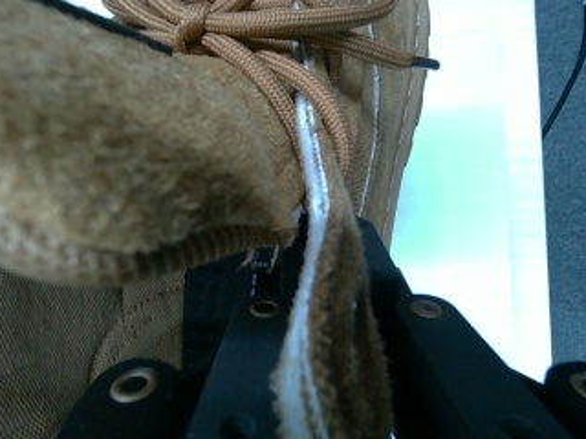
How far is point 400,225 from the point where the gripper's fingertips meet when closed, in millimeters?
265

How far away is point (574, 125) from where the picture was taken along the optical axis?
90.1cm

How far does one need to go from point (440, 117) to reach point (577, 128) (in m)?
0.755

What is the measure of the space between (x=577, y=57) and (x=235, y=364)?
3.726ft

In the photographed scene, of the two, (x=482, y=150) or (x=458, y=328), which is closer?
(x=458, y=328)

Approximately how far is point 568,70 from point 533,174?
2.493ft

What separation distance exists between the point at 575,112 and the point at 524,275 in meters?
0.761

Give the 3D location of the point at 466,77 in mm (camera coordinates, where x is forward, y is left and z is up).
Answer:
(352, -153, 126)

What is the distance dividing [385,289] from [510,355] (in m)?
0.328

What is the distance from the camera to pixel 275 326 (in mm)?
69

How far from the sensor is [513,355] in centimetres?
34.4

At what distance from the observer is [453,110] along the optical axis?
1.160ft

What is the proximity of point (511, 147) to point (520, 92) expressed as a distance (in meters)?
0.049

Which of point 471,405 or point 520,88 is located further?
point 520,88

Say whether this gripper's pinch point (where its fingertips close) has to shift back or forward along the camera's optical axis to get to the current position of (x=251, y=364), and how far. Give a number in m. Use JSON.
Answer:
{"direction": "back", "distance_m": 0.053}

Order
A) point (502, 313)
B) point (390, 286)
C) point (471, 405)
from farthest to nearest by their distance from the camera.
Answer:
point (502, 313), point (390, 286), point (471, 405)

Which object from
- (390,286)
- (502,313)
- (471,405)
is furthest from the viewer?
(502,313)

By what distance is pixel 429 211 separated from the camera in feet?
1.169

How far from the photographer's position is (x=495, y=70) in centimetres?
34.8

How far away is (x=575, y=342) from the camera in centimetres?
89.4

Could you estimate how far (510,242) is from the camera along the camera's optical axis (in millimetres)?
348

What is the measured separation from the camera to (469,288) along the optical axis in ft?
1.143

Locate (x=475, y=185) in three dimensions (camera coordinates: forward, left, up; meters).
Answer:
(0.349, -0.159, 0.030)

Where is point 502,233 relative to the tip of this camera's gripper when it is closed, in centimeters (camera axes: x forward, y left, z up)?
(23.1, -17.3, -0.5)

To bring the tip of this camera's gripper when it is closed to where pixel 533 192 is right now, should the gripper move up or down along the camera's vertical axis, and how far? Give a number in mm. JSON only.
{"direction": "up", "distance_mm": 30}

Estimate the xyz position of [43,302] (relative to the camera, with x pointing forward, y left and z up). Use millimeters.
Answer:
(88, 56, -19)
